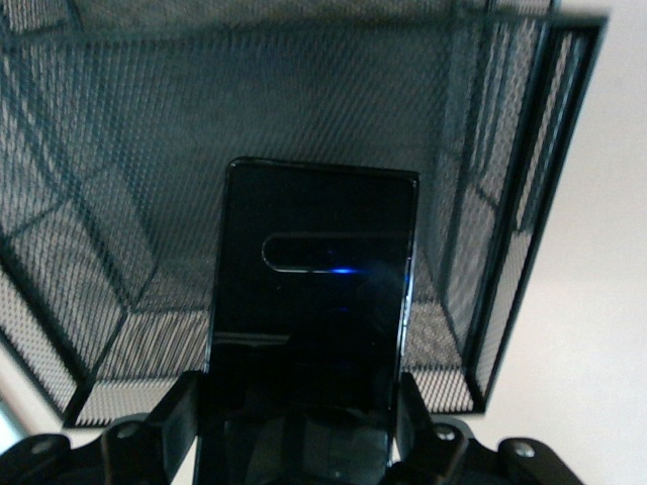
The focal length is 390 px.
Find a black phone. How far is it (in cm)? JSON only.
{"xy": [313, 292], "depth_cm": 14.2}
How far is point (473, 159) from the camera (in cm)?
22.6
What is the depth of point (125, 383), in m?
0.245
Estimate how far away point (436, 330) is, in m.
0.272
